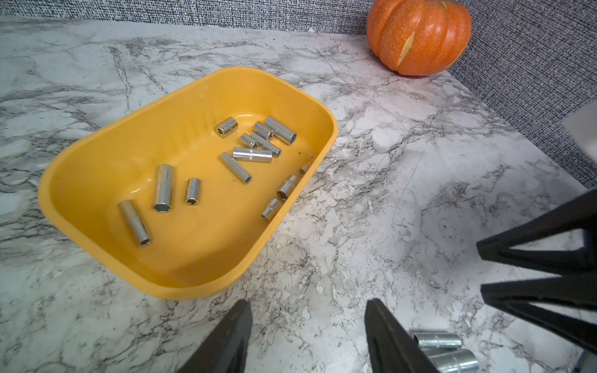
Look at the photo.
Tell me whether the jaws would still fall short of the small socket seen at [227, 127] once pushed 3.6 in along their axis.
yep

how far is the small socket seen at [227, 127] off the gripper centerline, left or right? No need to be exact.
Maybe 10 cm left.

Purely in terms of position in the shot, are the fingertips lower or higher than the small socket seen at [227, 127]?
In the shot, the fingertips appear lower than the small socket seen at [227, 127].

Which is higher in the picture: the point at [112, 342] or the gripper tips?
The gripper tips are higher in the picture.

